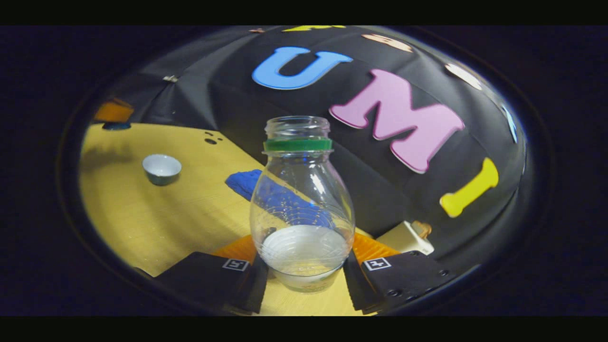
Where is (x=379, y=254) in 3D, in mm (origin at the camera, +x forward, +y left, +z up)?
(83, -52, -63)

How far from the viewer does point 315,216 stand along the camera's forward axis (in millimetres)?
76

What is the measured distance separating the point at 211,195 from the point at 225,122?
47.4cm

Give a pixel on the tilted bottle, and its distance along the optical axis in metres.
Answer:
(302, 204), 0.076 metres

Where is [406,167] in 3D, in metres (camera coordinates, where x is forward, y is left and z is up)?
(0.445, -0.355, 0.028)

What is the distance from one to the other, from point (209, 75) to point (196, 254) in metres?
0.66

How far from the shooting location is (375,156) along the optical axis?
1.537 ft

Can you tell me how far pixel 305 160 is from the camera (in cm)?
7.7

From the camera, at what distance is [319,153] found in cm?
7.7

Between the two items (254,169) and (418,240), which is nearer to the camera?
(418,240)

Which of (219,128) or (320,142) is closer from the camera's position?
(320,142)

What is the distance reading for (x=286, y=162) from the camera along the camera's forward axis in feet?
0.26

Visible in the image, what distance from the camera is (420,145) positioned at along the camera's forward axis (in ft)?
1.32

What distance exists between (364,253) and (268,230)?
0.228 feet

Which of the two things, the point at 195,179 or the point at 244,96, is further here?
the point at 244,96

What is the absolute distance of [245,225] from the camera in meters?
0.29

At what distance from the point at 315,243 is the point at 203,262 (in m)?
0.07

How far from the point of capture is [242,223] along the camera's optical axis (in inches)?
11.67

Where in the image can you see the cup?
[162, 168]
